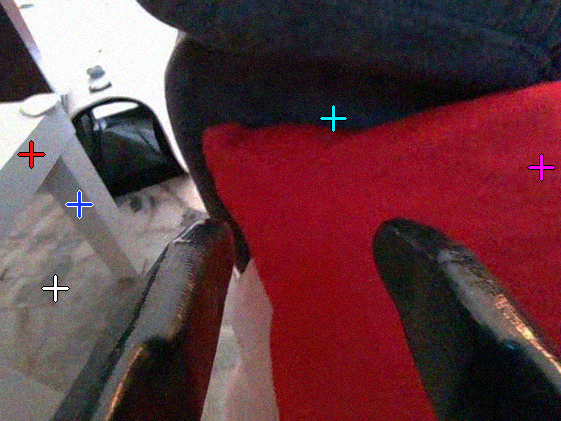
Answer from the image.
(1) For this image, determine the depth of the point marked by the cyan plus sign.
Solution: The point marked by the cyan plus sign sits about 20.6 cm away.
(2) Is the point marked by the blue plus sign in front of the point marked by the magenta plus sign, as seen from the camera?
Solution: no
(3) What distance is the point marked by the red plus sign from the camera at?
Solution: About 40.1 cm.
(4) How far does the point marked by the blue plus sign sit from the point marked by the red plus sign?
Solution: Just about 13.7 cm.
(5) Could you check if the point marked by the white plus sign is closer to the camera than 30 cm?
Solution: no
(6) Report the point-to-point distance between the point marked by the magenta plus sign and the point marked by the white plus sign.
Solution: Approximately 83.0 cm.
